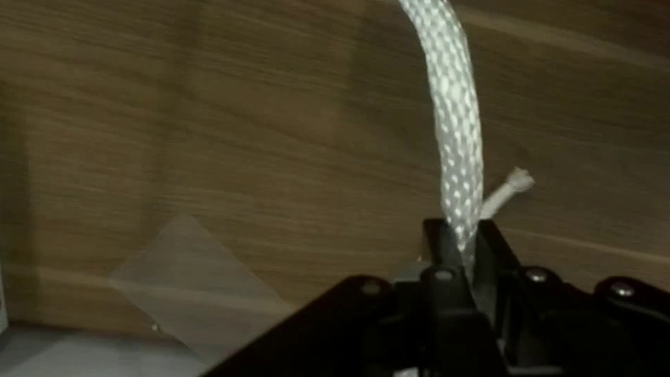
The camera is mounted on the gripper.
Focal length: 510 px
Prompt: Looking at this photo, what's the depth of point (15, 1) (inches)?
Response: 14.1in.

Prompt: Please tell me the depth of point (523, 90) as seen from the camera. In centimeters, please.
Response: 38.6cm.

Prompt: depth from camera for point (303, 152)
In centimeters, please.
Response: 40.1cm.

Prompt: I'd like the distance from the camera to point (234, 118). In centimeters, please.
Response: 39.0cm.

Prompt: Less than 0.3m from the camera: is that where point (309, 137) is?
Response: No.

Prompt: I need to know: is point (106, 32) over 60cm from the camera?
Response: No.

